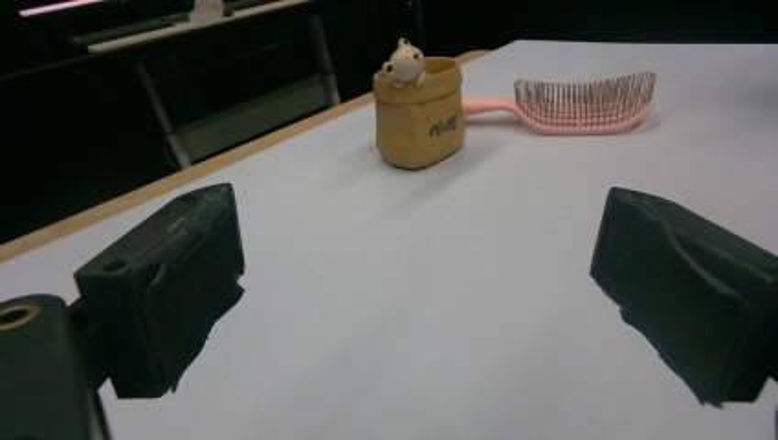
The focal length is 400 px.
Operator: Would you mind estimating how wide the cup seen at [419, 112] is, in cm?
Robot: 7.6
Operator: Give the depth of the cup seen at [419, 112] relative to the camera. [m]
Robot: 0.328
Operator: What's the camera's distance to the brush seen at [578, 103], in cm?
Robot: 37.3
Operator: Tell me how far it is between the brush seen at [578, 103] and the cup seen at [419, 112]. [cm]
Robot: 16.2
